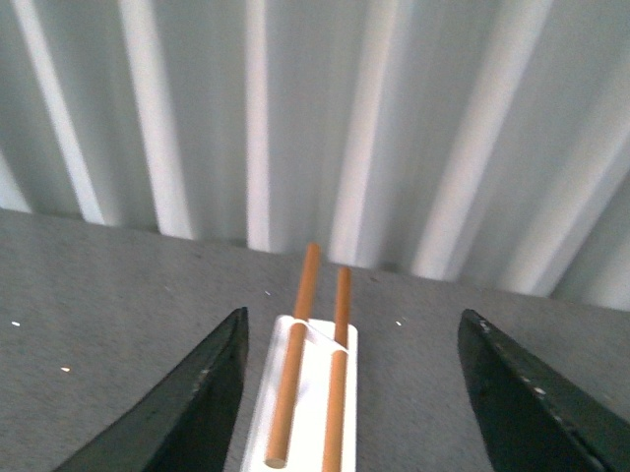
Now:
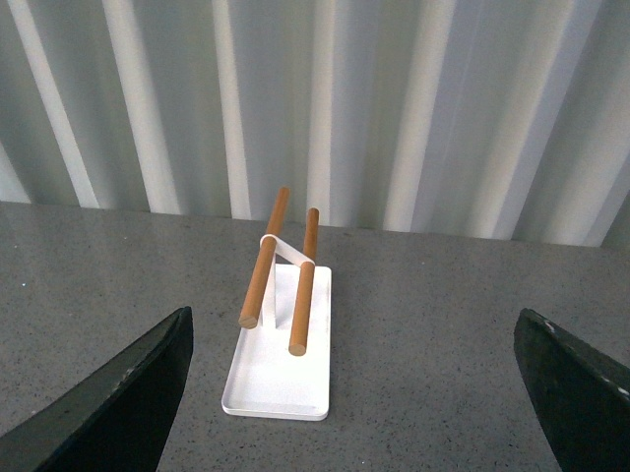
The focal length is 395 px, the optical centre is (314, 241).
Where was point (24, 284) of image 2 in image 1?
[16, 324]
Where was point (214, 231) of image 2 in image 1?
[228, 264]
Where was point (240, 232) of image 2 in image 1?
[257, 268]
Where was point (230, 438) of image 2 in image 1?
out of view
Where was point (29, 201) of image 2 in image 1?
[28, 210]
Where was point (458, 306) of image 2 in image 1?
hidden
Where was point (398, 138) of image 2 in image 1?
[442, 182]
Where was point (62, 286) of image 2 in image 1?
[59, 329]
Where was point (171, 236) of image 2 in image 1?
[181, 268]
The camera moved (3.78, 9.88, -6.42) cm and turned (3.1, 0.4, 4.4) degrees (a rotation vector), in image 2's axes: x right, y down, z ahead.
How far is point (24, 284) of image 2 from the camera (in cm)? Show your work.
Same point in image 1: (16, 324)
Lens distortion: small
Without the rotation = (16, 324) rotated by (-3.1, -0.4, -4.4) degrees = (15, 370)
Shift in y = 370 - 284 = 86 px
Pixels from centre = 370 - 241 = 129 px
Depth = (focal length × move down - pixels from centre × move ahead) / shift = (395 × 9.88 - 129 × (-6.42)) / 86 = (3902.6 - (-828.18)) / 86 = 4730.78 / 86 = 55.0 cm
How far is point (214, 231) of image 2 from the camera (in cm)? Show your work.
Same point in image 1: (228, 264)
Lens distortion: small
Without the rotation = (228, 264) rotated by (-3.1, -0.4, -4.4) degrees = (228, 292)
Shift in y = 292 - 231 = 61 px
Pixels from centre = 292 - 241 = 51 px
Depth = (focal length × move down - pixels from centre × move ahead) / shift = (395 × 9.88 - 51 × (-6.42)) / 61 = (3902.6 - (-327.42)) / 61 = 4230.02 / 61 = 69.3 cm
